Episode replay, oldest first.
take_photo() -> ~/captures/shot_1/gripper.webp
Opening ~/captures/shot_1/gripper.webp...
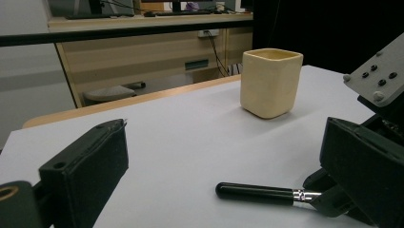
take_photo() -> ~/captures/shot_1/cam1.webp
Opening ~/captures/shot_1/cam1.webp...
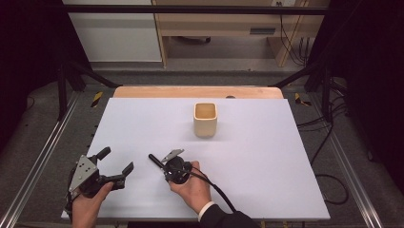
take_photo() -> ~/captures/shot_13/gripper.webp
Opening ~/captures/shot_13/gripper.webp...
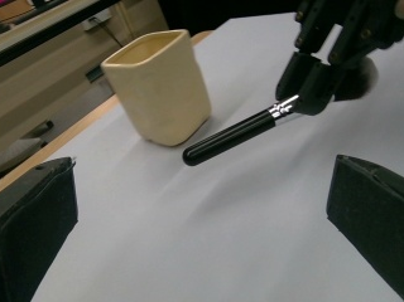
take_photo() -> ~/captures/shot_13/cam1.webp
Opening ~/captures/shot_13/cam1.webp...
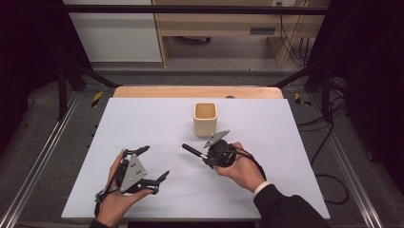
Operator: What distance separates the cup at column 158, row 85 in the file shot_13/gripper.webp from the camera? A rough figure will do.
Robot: I'd estimate 274 mm.
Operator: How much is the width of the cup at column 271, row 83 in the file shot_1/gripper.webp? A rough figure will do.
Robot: It measures about 99 mm.
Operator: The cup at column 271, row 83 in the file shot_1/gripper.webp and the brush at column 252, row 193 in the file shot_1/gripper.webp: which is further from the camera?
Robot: That would be the cup.
